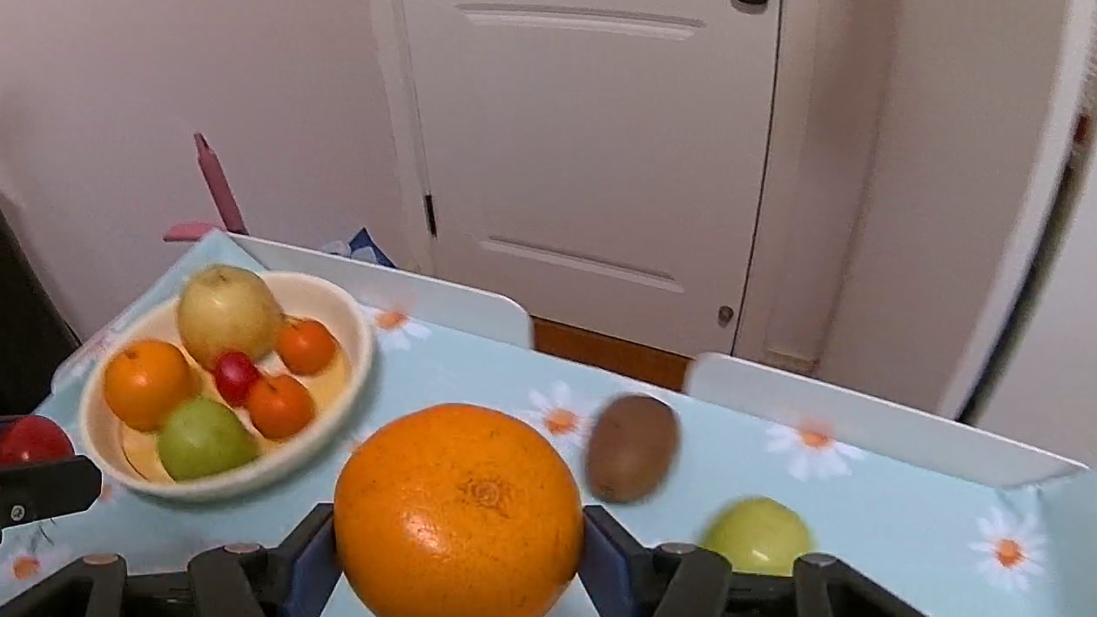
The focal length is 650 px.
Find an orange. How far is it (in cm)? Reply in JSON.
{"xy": [457, 510], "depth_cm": 11.8}
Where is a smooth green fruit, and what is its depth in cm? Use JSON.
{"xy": [201, 439], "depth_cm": 33.2}
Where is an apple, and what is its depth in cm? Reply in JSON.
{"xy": [230, 309], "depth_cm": 40.4}
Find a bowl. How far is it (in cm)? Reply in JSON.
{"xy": [119, 451], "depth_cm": 38.3}
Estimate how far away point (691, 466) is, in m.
0.34
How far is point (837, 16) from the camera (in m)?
0.81
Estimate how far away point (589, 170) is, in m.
1.27
